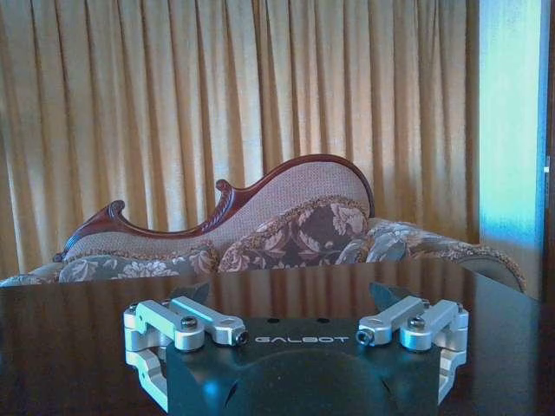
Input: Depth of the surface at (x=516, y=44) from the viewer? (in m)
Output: Roughly 1.706 m.
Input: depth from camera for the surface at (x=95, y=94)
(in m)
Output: The camera is 2.223 m from the surface at (x=95, y=94).
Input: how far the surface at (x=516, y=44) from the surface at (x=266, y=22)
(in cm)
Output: Best guess: 146.7 cm.
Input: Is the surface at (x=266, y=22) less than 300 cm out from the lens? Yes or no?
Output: Yes
